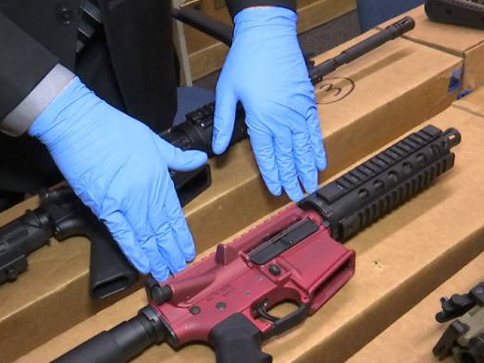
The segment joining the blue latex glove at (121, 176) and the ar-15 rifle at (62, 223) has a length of 9 cm.
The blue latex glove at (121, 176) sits 90 cm from the camera.
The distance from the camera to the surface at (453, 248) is 90 cm.
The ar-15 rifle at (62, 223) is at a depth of 94 cm.
